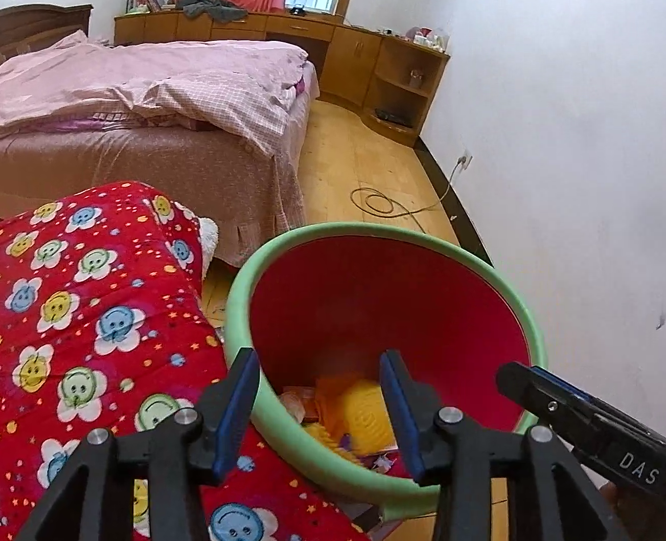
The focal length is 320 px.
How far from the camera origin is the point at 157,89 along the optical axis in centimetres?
56.9

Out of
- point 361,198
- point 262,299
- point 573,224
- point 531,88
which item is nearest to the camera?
point 262,299

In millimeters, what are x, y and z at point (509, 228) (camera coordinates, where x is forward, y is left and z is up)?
(1104, -701, 168)

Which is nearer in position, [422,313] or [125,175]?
[422,313]

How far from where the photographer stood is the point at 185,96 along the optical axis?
22.42 inches

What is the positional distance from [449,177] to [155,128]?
4.960 feet

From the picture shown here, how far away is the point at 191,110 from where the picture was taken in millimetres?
584

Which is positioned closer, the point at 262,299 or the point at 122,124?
the point at 262,299

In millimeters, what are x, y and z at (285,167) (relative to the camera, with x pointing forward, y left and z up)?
(709, 111, 242)

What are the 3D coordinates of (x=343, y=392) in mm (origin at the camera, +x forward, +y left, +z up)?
(372, -13, -152)

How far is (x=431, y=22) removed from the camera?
6.450ft

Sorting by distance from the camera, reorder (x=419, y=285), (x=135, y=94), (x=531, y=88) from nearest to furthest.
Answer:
(x=419, y=285)
(x=135, y=94)
(x=531, y=88)

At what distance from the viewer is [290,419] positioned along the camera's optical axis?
0.14 meters

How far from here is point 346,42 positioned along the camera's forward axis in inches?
87.21

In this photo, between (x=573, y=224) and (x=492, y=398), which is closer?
(x=492, y=398)

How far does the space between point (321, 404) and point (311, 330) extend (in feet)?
0.32

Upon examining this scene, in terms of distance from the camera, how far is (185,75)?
0.62 m

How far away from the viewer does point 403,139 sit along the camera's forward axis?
2234 millimetres

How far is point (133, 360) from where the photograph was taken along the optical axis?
0.513 feet

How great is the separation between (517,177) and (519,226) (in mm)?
214

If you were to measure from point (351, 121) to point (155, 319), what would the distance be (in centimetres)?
255.4

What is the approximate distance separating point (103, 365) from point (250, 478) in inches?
4.37

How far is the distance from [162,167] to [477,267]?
0.69m
